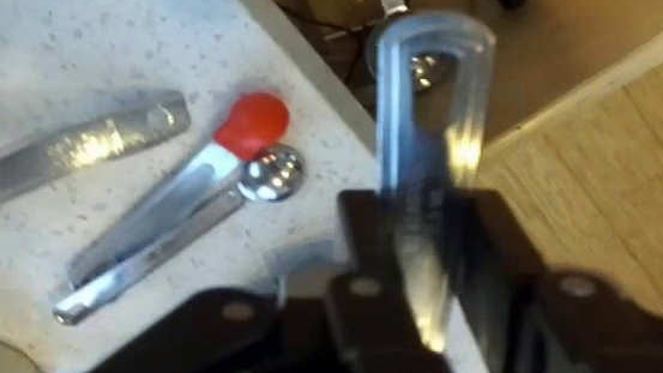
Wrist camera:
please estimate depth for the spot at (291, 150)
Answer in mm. roughly 302 millimeters
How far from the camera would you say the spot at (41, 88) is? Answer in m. roughly 0.28 meters
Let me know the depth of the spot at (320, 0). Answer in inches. roughly 17 inches
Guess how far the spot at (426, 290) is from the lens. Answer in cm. roughly 16 centimeters
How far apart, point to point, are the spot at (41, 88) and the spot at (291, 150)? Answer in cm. roughly 9 centimeters
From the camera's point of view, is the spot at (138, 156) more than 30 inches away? nope
